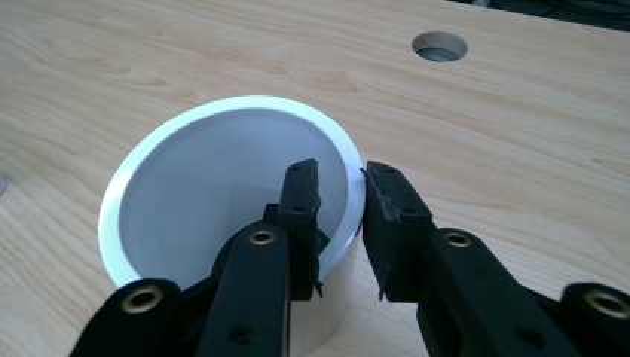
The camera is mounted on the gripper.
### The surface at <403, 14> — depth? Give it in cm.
about 33.3 cm

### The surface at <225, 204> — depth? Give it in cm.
about 15.2 cm

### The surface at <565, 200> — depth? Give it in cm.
about 19.6 cm

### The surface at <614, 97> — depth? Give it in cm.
about 24.3 cm

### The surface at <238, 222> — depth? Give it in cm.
about 16.5 cm

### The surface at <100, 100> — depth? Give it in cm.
about 28.6 cm

